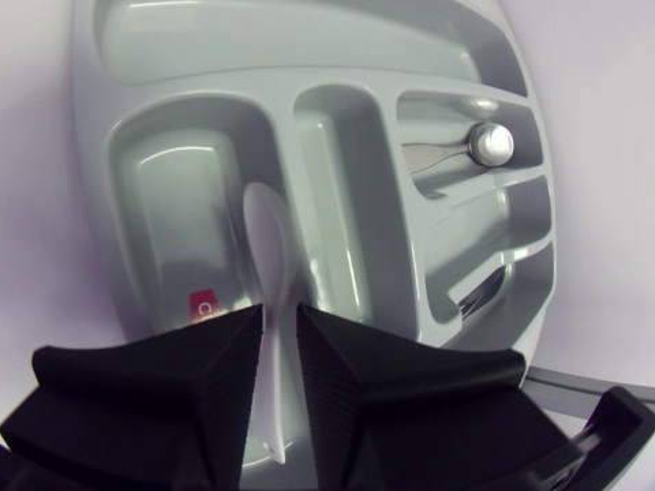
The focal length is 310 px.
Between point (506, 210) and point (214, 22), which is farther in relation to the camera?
point (506, 210)

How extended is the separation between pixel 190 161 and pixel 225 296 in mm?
61

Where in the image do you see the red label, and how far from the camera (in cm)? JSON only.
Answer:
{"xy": [204, 303], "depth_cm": 12.4}

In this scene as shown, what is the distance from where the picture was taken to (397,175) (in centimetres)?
12.8

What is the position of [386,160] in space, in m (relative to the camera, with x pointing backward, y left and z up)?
(-0.129, -0.026, 0.036)

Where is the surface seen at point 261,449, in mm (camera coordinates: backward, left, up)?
(-139, 31, -111)

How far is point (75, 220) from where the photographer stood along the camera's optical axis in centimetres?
9.4

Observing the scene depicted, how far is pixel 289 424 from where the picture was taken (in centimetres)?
14.9

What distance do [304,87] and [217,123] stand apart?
1.44 inches

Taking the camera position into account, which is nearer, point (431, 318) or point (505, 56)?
point (431, 318)

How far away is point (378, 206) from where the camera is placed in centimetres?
13.8

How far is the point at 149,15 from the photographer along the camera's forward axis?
0.101m

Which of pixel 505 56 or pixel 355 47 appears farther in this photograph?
pixel 505 56

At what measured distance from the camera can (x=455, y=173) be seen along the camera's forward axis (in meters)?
0.230

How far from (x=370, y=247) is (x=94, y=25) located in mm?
156

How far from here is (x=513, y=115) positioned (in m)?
0.241

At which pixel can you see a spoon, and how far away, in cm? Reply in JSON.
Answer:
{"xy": [467, 147], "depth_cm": 24.4}

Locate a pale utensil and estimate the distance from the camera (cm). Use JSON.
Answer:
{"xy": [266, 237], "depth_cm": 11.3}

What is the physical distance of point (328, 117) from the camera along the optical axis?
13.5 cm

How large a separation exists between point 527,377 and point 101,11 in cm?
66.0
